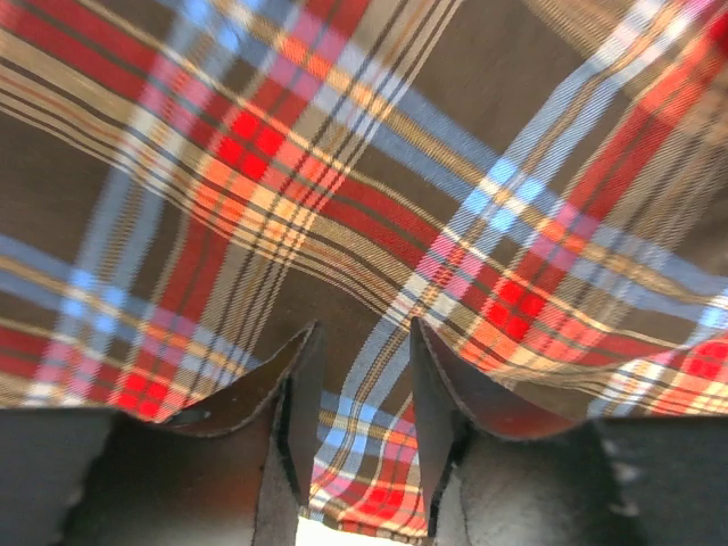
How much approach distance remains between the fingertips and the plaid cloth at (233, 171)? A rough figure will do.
Around 5 centimetres
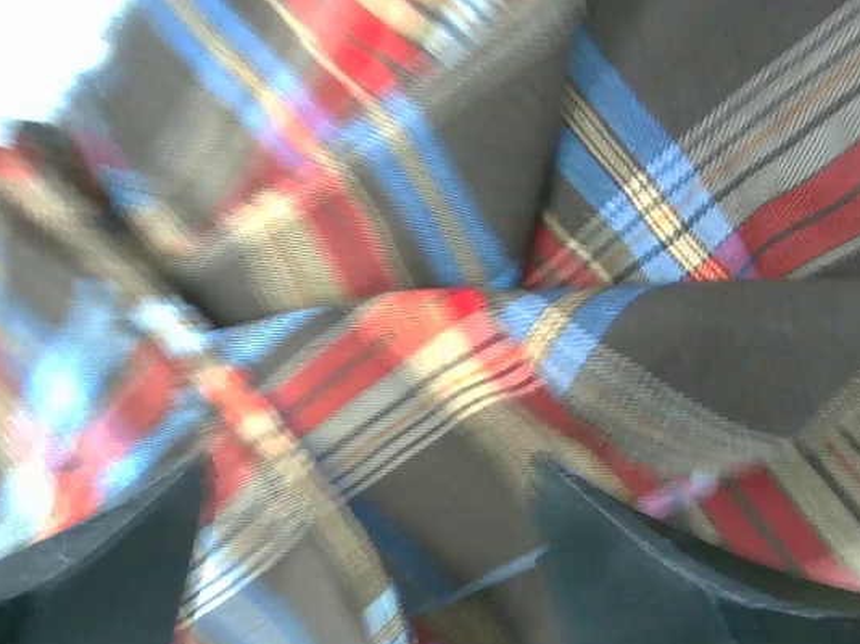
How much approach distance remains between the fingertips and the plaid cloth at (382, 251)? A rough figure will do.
Around 6 centimetres
